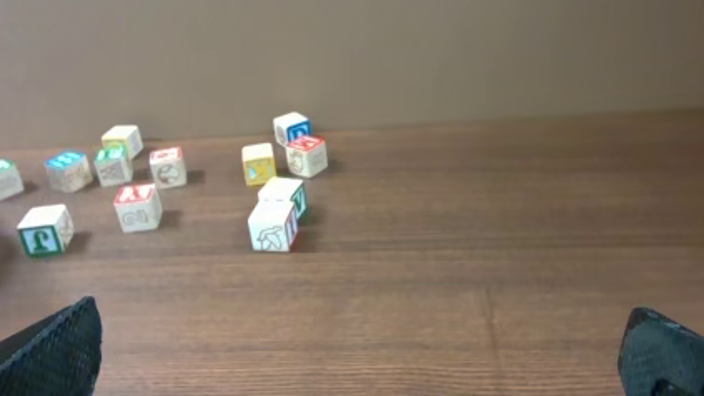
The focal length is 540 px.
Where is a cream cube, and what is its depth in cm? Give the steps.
Position in the image: (138, 205)
Edge pixels: (132, 184), (144, 230)
Span in pixels = √((144 - 132)² + (230 - 184)²) = 48 px
Physical span ≈ 4.1 cm
Depth = focal length × physical span / span in pixels = 540 × 4.1 / 48 = 46.1 cm
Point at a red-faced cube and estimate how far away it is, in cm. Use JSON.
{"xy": [305, 152], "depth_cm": 52.8}
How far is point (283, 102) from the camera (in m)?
0.63
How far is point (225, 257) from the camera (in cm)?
42.7
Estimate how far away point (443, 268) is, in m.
0.39
